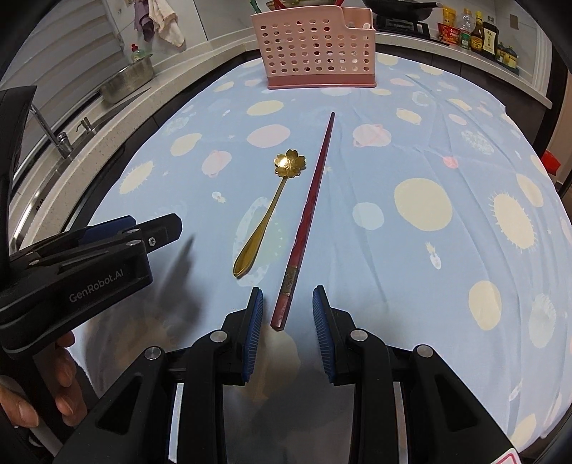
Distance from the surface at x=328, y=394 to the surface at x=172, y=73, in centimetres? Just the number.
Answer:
76.6
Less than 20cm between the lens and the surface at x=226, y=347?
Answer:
Yes.
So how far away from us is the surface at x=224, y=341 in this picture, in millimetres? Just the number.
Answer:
74
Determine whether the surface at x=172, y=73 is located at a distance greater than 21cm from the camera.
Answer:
Yes.
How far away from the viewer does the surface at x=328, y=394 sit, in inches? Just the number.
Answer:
3.8
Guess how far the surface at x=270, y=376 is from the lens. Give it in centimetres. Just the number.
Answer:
10.7
